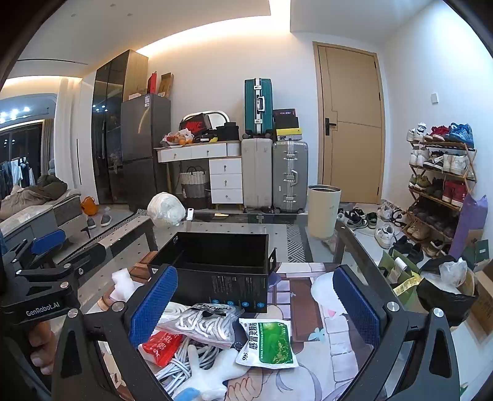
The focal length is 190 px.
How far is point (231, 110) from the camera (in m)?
2.040
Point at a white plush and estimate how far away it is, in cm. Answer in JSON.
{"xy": [213, 373], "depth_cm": 13.9}
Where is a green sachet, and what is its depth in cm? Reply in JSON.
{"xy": [268, 344], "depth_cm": 18.0}
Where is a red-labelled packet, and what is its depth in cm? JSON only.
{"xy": [162, 347], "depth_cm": 15.1}
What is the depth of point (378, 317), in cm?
5.5
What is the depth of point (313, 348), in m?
0.182
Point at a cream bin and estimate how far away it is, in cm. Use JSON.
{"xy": [323, 210], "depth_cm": 42.2}
